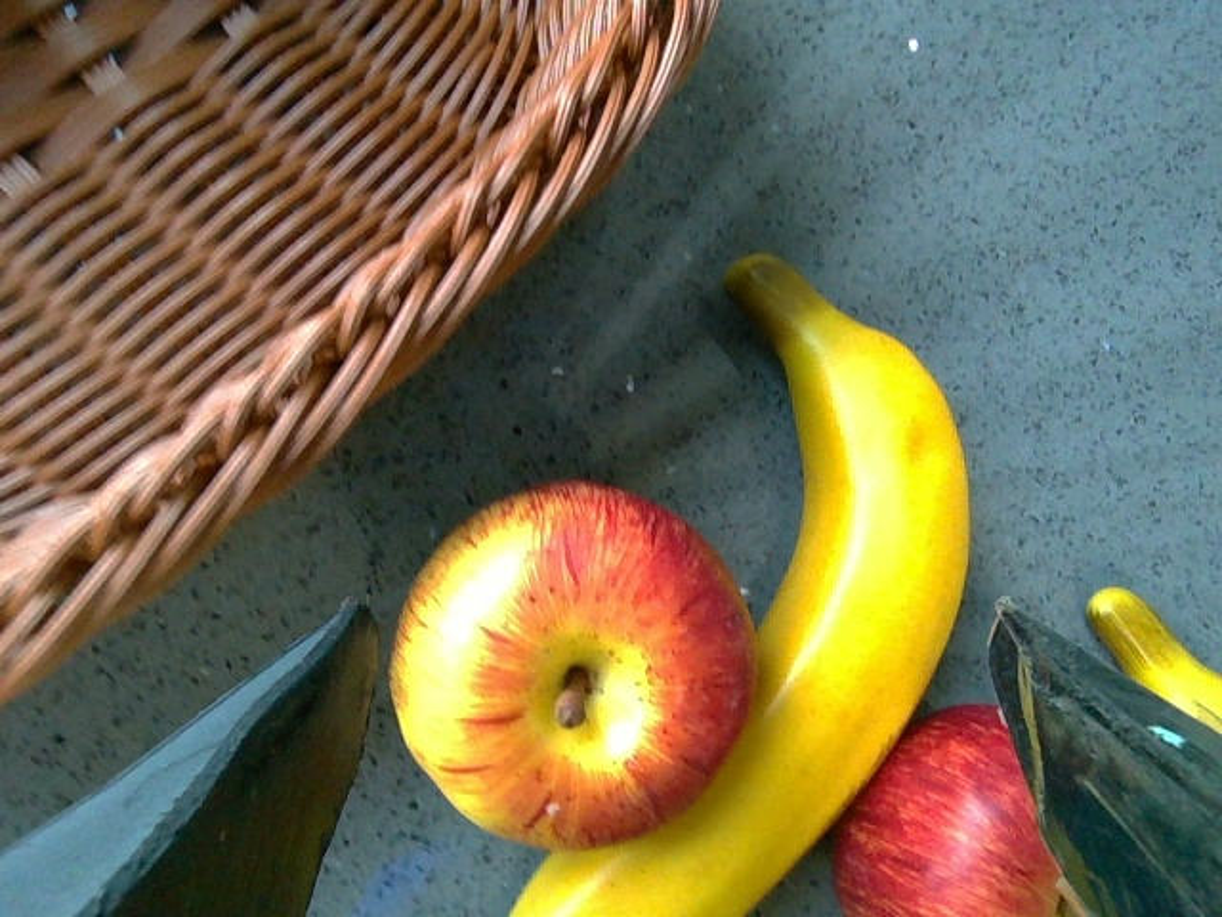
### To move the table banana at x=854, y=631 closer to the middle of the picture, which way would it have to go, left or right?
left

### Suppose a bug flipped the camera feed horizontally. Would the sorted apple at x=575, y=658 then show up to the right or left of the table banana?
right

